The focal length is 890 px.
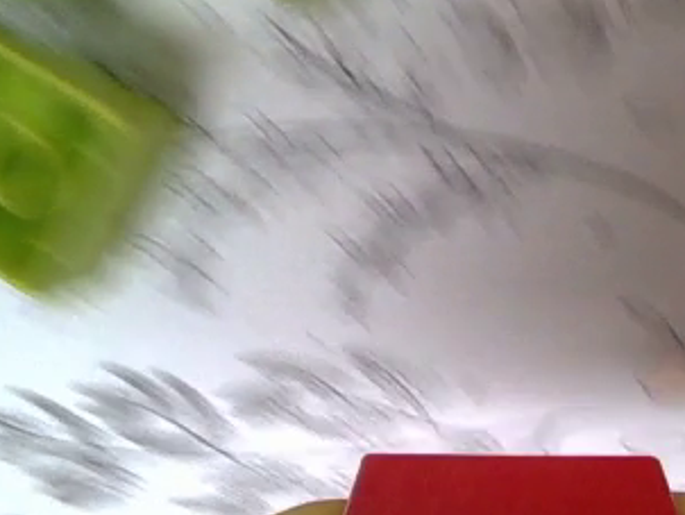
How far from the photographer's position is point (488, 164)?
0.143 meters

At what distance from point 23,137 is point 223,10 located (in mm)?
37

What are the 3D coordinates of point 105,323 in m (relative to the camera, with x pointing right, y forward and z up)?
(-0.041, 0.166, -0.011)

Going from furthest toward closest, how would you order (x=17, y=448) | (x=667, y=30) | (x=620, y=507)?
1. (x=17, y=448)
2. (x=667, y=30)
3. (x=620, y=507)

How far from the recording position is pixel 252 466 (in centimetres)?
16.2

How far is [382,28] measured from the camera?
14.5cm

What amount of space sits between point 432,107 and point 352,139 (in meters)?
0.014

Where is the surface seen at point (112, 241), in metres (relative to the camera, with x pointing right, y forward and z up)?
(-0.038, 0.157, 0.003)

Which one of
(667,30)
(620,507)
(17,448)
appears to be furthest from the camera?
(17,448)

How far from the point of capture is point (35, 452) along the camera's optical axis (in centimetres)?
17.4

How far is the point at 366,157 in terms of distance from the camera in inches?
5.85

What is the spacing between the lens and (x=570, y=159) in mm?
139

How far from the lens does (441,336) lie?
0.489 feet

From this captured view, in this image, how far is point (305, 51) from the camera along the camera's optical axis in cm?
14.9

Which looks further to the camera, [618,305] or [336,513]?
[618,305]

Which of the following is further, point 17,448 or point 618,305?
point 17,448

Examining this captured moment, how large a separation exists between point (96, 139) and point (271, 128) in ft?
0.094

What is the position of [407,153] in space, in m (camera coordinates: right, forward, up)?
(0.011, 0.146, 0.017)

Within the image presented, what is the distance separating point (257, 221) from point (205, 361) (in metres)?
0.027

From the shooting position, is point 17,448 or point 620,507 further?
point 17,448

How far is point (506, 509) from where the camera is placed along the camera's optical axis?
76 mm

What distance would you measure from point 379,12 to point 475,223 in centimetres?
3.8
